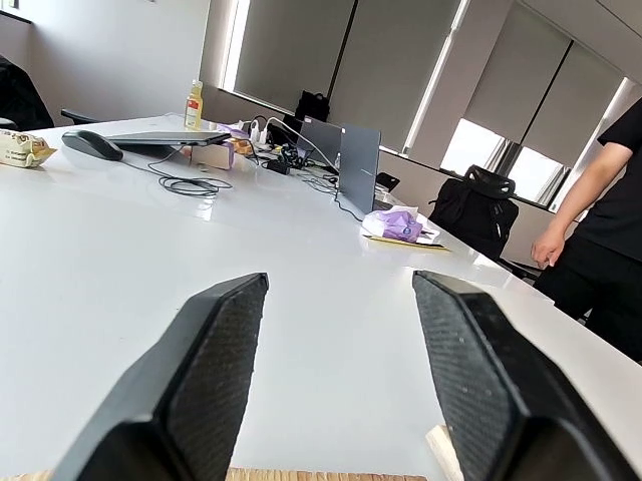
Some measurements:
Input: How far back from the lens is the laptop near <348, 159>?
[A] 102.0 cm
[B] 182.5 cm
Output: [A] 102.0 cm
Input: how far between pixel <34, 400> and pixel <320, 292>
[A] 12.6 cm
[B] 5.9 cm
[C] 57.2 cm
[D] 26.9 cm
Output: [D] 26.9 cm
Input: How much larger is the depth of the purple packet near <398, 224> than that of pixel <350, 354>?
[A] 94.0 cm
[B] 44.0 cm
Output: [B] 44.0 cm
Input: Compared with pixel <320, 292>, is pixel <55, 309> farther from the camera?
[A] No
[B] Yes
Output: [A] No
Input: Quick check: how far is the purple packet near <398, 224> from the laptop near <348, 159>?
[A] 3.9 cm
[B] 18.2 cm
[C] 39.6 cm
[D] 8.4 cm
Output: [C] 39.6 cm
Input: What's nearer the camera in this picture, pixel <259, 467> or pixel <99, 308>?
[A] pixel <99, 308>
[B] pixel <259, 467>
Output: [B] pixel <259, 467>
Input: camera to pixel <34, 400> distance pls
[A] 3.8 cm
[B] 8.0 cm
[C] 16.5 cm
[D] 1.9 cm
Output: [C] 16.5 cm
